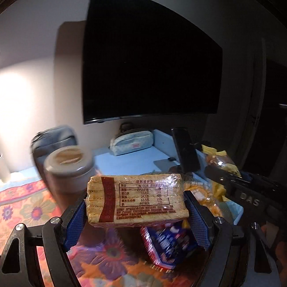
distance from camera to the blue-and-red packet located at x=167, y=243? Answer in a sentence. The camera's distance to the blue-and-red packet located at x=167, y=243 comes out to 154mm.
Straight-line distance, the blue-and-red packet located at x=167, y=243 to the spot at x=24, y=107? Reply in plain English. Straight-line distance, the blue-and-red packet located at x=167, y=243 to the spot at x=24, y=107: 557mm.
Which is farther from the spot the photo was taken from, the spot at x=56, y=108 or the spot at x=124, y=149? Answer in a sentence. Of the spot at x=56, y=108 and the spot at x=124, y=149, the one sitting further away is the spot at x=124, y=149.
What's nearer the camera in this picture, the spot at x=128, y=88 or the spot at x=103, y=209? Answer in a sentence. Comparing the spot at x=128, y=88 with the spot at x=103, y=209, the nearer to the camera is the spot at x=103, y=209.
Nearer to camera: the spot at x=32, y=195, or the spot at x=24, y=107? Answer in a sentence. Between the spot at x=24, y=107 and the spot at x=32, y=195, the nearer to the camera turns out to be the spot at x=32, y=195.
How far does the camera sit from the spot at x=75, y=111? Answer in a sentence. From where the picture was taken, the spot at x=75, y=111 is about 462mm away.
